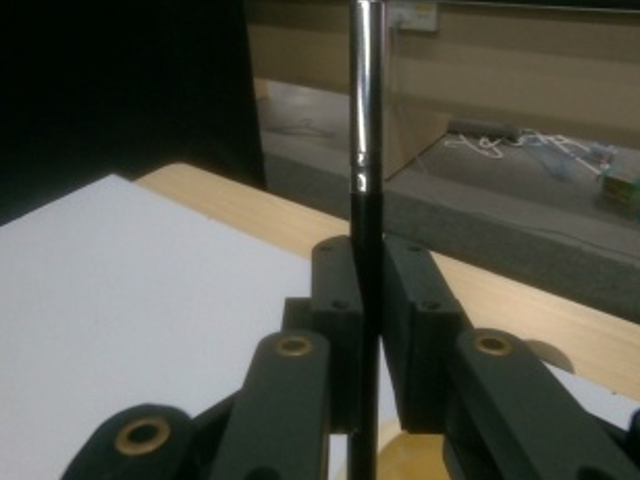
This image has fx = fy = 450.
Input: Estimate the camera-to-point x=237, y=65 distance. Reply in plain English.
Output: From the viewpoint of this photo, point x=237, y=65 is 1297 mm away.
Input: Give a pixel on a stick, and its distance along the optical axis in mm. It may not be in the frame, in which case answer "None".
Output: x=362, y=252, 98 mm
